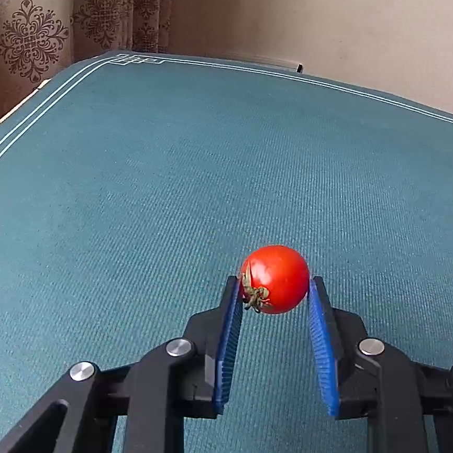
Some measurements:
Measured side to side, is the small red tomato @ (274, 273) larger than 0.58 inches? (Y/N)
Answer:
Y.
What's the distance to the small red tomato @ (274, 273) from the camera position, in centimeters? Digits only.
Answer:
11.7
